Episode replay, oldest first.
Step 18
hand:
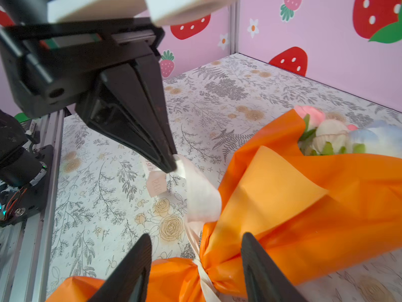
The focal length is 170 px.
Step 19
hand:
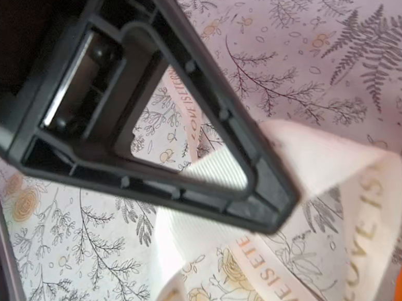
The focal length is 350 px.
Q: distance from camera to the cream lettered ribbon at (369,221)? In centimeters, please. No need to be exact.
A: 12 cm.
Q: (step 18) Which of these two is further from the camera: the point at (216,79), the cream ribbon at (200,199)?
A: The point at (216,79).
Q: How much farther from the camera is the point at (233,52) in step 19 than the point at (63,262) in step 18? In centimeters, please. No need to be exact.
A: 10 cm.
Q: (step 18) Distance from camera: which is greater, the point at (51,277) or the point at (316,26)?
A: The point at (316,26).
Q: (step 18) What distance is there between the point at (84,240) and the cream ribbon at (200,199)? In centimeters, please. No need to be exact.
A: 25 cm.
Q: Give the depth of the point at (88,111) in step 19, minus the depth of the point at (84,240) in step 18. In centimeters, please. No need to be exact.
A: -16 cm.
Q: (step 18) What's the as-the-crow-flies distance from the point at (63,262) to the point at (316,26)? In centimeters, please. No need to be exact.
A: 76 cm.
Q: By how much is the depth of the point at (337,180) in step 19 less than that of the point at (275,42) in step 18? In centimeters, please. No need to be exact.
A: 50 cm.
